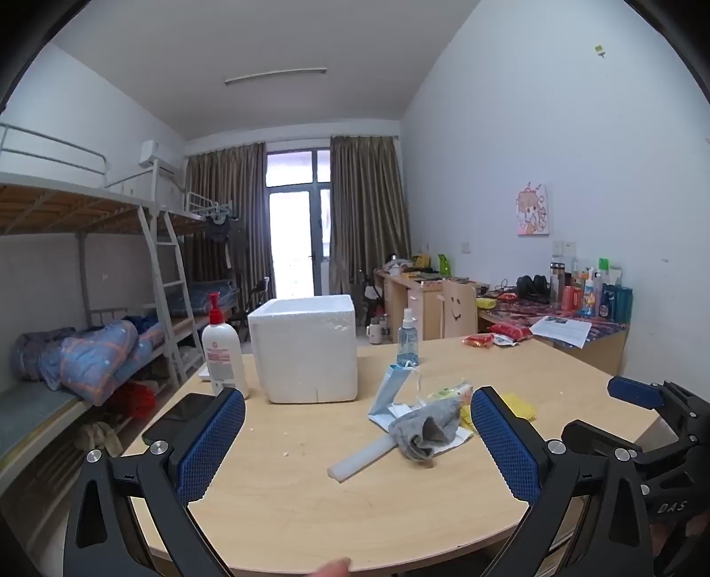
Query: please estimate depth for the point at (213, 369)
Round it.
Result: Close to 17 in.
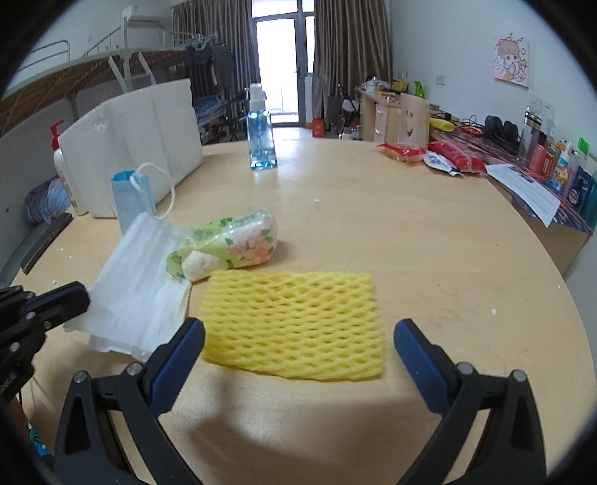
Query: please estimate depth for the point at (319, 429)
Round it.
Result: Close to 4 in.
